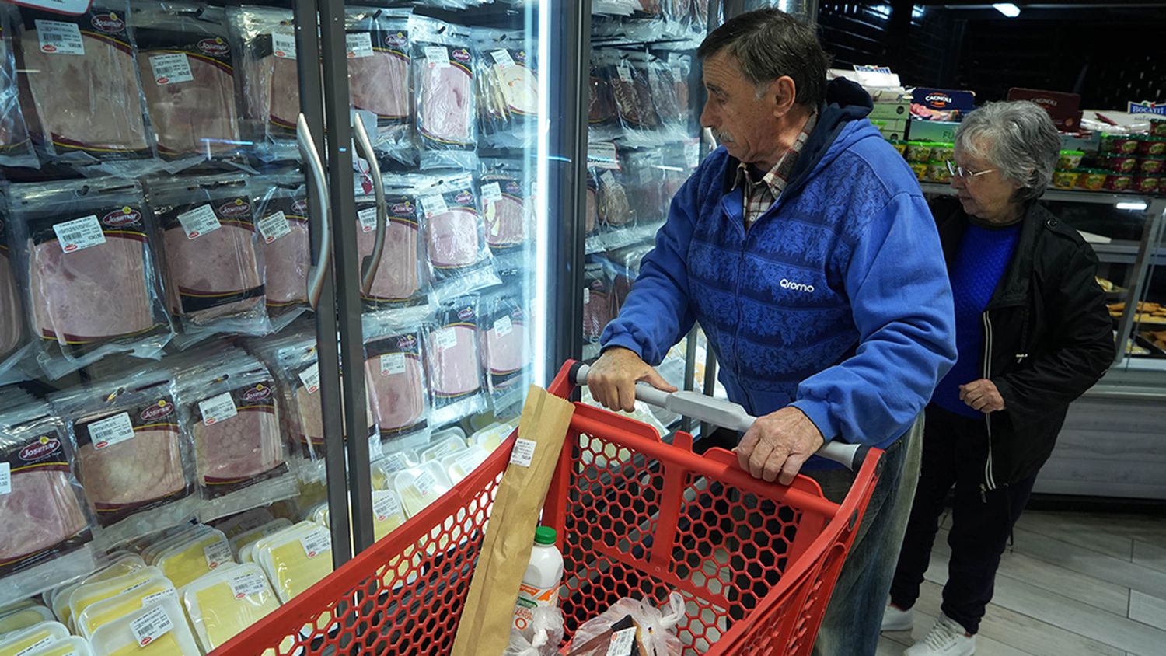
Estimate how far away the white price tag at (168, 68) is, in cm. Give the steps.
Opposite edges: (152, 71), (190, 66)
Physical span ≈ 7.9 cm
Span in the image = √((190 - 152)² + (71 - 66)²) = 38 px
Focal length ≈ 780 px
Distance from the camera = focal length · physical span / span in the image = 780 · 7.9 / 38 = 162.2 cm
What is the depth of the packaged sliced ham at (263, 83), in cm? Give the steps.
Opposite edges: (259, 6), (275, 161)
Physical span ≈ 34.3 cm
Span in the image = √((275 - 259)² + (161 - 6)²) = 156 px
Distance from the camera = focal length · physical span / span in the image = 780 · 34.3 / 156 = 171.5 cm
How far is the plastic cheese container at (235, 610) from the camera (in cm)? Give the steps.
Opposite edges: (190, 622), (268, 580)
Physical span ≈ 19.9 cm
Span in the image = √((268 - 190)² + (622 - 580)²) = 89 px
Distance from the camera = focal length · physical span / span in the image = 780 · 19.9 / 89 = 174.4 cm
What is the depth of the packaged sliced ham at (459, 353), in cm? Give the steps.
Opposite edges: (450, 301), (459, 421)
Physical span ≈ 37.1 cm
Span in the image = √((459 - 450)² + (421 - 301)²) = 120 px
Distance from the camera = focal length · physical span / span in the image = 780 · 37.1 / 120 = 241.2 cm
